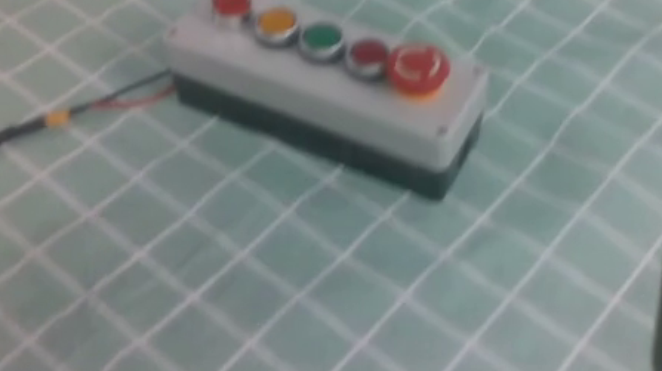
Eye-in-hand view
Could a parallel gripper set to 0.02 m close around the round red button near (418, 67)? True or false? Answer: False
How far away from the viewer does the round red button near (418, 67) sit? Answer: Its depth is about 0.54 m.
